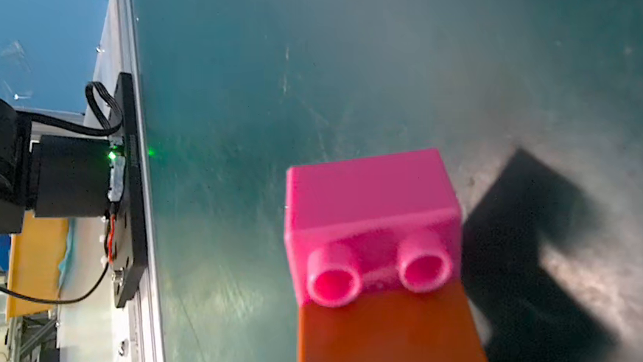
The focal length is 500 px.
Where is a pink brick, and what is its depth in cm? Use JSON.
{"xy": [374, 212], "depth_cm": 8.3}
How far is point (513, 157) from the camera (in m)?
0.102
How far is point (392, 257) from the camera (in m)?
0.085
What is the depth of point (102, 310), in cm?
47.3
